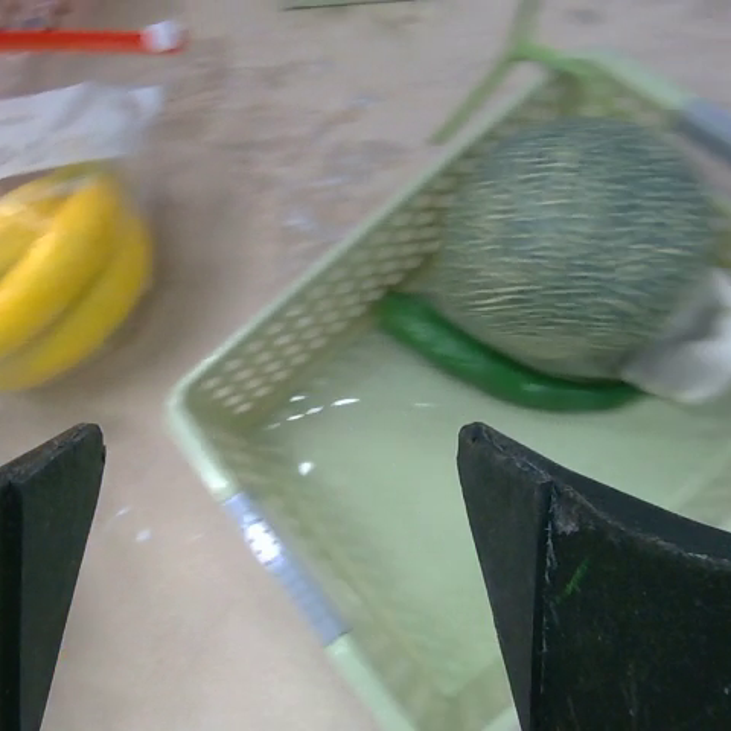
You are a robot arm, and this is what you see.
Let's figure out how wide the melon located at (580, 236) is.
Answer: I'd say 0.108 metres.
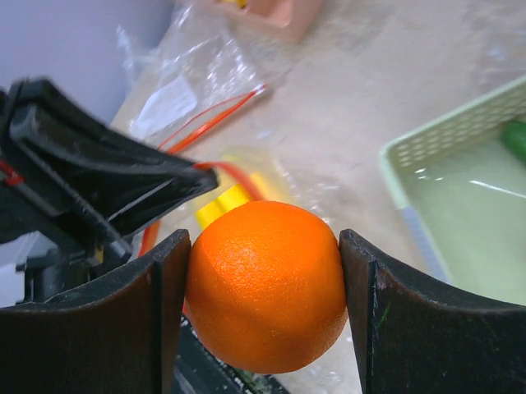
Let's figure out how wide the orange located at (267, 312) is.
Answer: I'd say 0.061 metres.
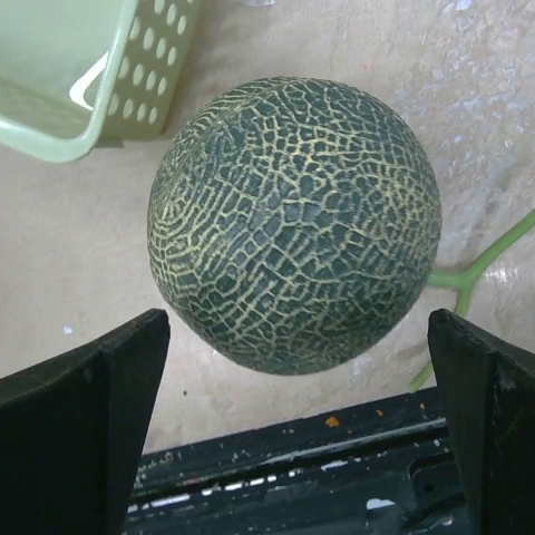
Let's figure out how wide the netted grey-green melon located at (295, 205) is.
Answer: I'd say 0.093 metres.
